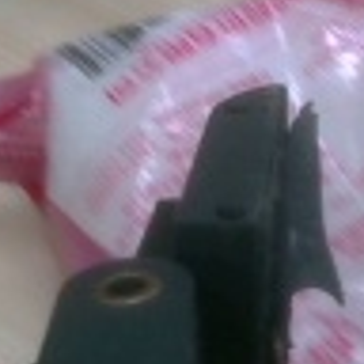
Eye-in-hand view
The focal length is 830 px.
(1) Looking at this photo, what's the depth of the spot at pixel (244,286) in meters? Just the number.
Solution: 0.075
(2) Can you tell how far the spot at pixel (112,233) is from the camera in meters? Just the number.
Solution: 0.191
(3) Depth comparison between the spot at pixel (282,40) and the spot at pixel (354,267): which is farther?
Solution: spot at pixel (282,40)
